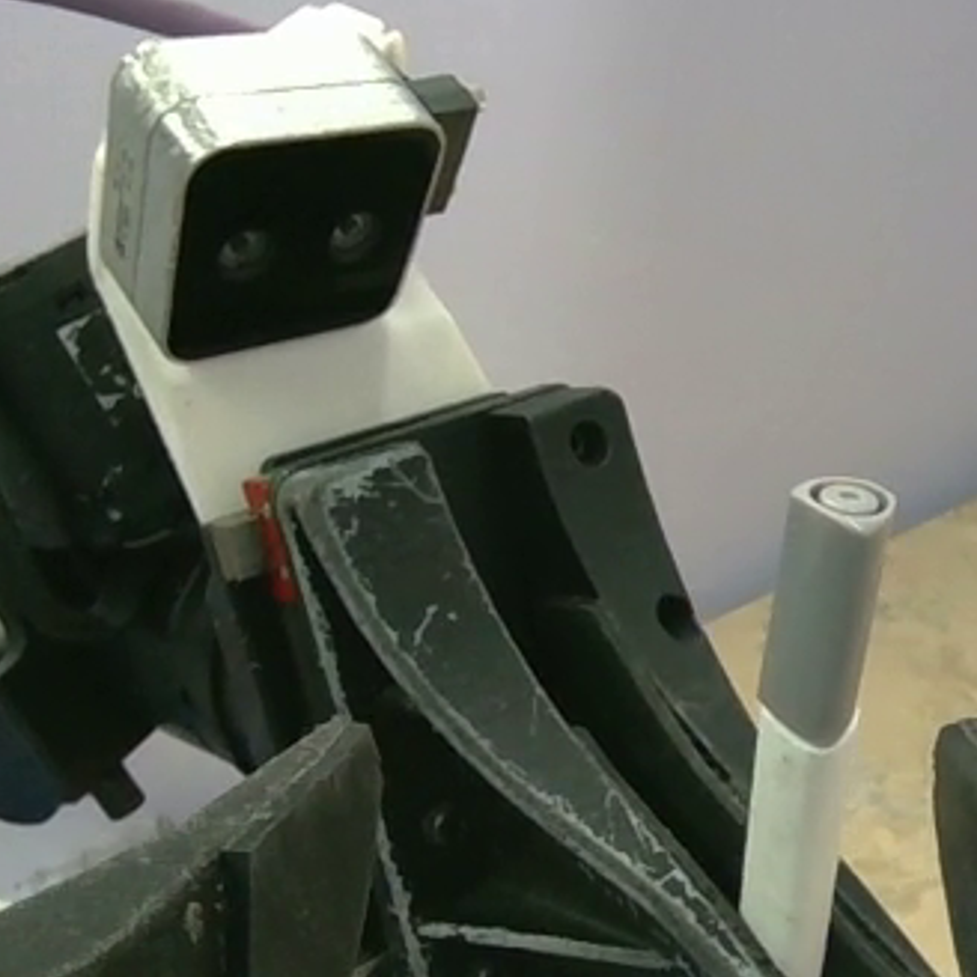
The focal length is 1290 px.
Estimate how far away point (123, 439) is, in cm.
24.6
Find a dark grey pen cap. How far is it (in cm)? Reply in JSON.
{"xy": [841, 513], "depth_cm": 14.2}
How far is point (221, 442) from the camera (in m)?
0.20
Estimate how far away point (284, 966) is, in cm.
11.0
